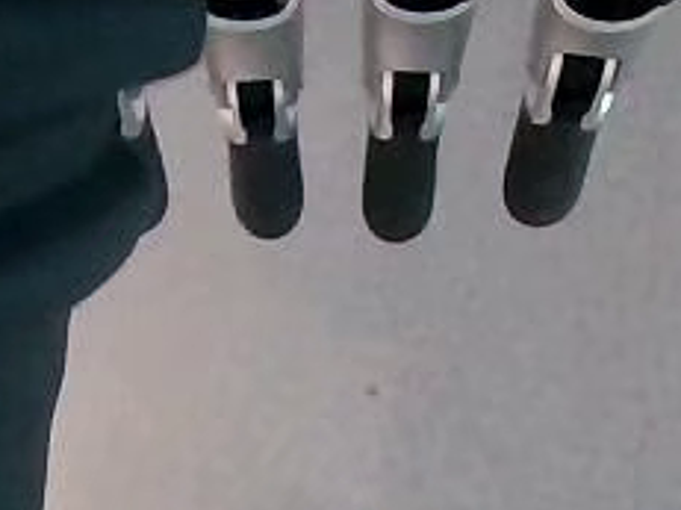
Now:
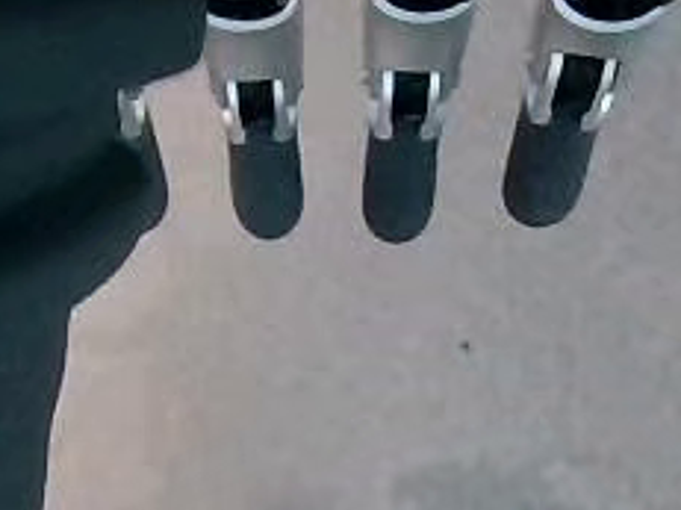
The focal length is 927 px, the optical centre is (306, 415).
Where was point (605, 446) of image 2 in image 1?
[511, 437]
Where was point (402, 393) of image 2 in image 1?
[327, 445]
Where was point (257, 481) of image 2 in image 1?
out of view
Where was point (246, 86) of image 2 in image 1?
on the gripper
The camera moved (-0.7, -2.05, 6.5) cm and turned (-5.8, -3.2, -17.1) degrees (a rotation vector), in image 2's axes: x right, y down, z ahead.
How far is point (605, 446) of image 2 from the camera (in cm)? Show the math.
Same point in image 1: (511, 437)
Lens distortion: small
Corrected for the turn = (511, 437) rotated by (5.8, 3.2, 17.1) degrees = (563, 412)
Disparity in x = 563 − 605 = -42 px
Pixels from centre = 563 − 306 = 257 px
Depth = (focal length × move right − pixels from centre × move ahead) / disparity = (927 × (-0.7) − 257 × 6.5) / (-42) = (-648.9 − 1670.5) / (-42) = -2319.4 / (-42) = 55.2 cm
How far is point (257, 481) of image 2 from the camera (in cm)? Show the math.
Same point in image 1: out of view, so can't triangulate
Estimated depth ≈ 58.6 cm
